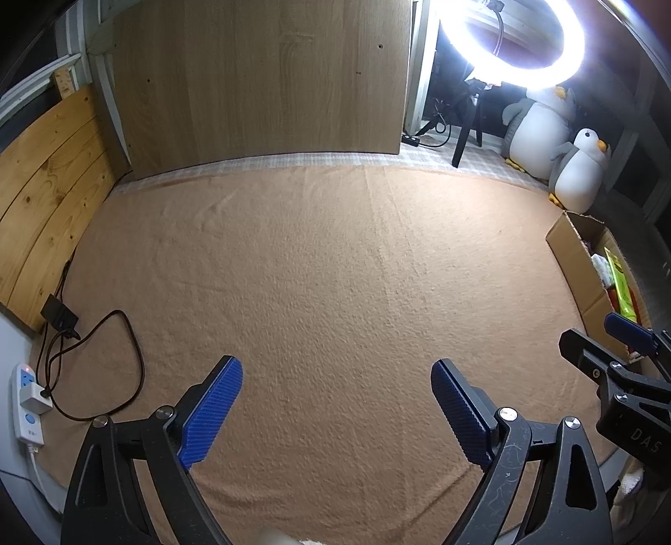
Camera-to-surface at (313, 275) range (cm)? Tell me briefly. -> It's 27.6 centimeters away.
i need the depth for the surface at (205, 478)
Give it in cm. Tell me briefly. -> I'd say 15.7 centimeters.
Estimate how far from the lens the surface at (225, 245) is. Give it in cm. Tell me briefly. -> 29.7 centimeters.
Is the surface at (140, 296) more distant from the camera than 40 centimeters? Return a boolean. -> false
how far away is the surface at (143, 198) from the surface at (289, 177)
Give it in cm. Tell me briefly. -> Estimated: 28.5 centimeters.
